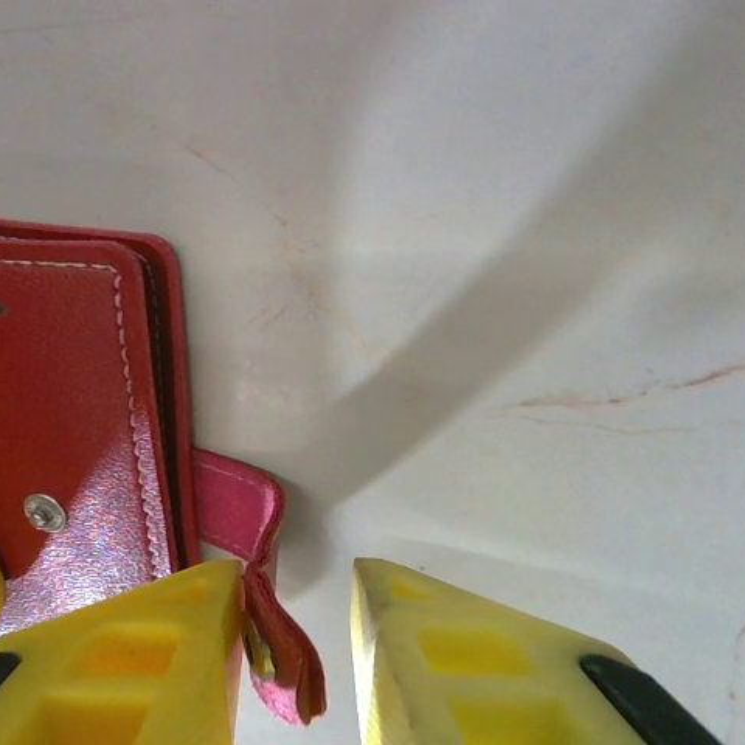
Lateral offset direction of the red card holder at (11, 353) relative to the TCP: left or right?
left
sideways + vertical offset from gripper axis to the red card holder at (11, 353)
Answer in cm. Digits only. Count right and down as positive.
[-4.8, -3.0]
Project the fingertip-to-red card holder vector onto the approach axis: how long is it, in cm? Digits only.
2.3
